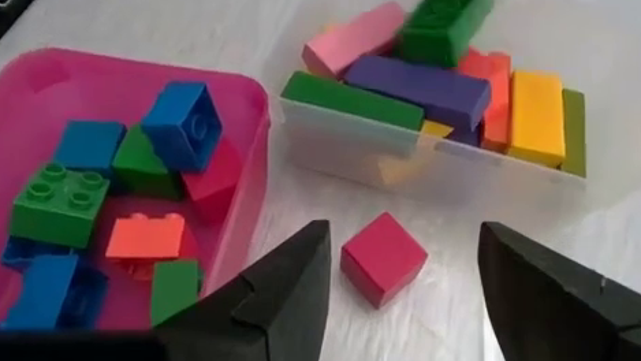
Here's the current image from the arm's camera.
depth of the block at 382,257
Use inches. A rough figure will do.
8
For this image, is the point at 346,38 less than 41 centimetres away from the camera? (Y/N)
Y
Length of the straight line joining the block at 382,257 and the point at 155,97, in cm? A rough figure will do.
14
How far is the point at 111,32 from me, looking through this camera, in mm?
332
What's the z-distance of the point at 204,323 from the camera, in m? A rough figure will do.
0.06
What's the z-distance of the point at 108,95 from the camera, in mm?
242
